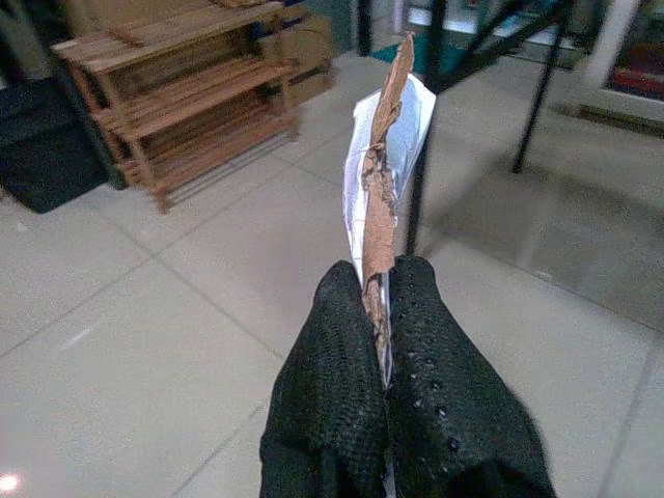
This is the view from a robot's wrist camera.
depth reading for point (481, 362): 6 cm
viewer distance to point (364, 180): 10 cm
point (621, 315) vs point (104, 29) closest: Point (621, 315)
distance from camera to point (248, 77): 128 cm
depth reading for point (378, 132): 10 cm
